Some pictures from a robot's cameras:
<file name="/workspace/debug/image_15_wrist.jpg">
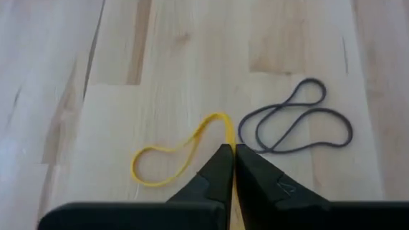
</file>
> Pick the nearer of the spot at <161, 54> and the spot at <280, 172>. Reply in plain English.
The spot at <280, 172> is in front.
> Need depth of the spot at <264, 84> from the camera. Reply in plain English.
The spot at <264, 84> sits about 7.1 in away.
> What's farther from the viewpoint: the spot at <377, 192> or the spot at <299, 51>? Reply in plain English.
I think the spot at <299, 51>.
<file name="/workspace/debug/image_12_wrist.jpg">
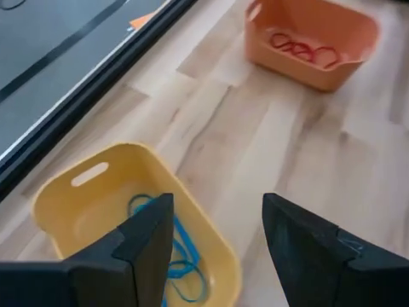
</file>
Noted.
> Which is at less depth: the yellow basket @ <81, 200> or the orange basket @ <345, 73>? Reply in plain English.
the yellow basket
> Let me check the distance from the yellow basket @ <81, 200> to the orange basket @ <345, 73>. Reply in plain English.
It's about 12.5 in.
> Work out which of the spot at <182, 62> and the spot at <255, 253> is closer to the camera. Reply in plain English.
Looks like the spot at <255, 253>.
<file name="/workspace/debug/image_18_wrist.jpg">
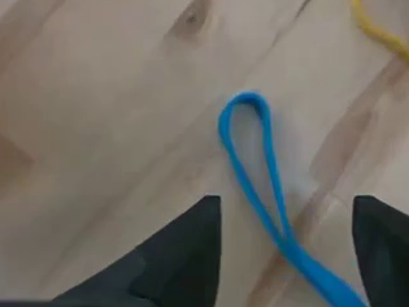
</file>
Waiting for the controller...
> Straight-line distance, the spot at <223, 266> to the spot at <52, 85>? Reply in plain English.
Just about 3.1 in.
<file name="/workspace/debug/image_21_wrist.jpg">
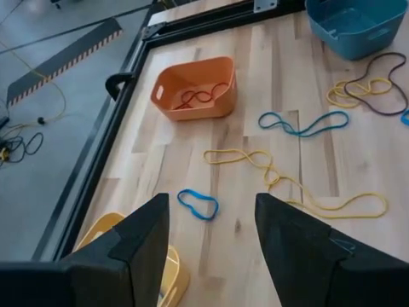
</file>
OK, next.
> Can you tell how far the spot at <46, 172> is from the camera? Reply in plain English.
The camera is 78.1 in from the spot at <46, 172>.
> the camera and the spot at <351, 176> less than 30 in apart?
yep
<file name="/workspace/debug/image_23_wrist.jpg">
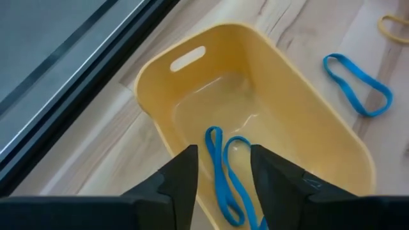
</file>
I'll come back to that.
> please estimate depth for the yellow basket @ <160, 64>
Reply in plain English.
It's roughly 6.2 in from the lens.
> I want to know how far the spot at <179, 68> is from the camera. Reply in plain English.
About 6.9 in.
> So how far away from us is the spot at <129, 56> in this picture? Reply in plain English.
Approximately 8.9 in.
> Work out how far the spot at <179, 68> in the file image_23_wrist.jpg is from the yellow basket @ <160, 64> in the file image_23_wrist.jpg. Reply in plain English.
About 0.9 in, straight-line.
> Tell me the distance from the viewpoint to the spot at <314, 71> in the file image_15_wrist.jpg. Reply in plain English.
It's roughly 7.1 in from the lens.
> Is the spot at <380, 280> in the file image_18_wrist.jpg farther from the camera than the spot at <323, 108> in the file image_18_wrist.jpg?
nope
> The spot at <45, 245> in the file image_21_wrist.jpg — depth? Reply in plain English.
Roughly 62.6 in from the viewpoint.
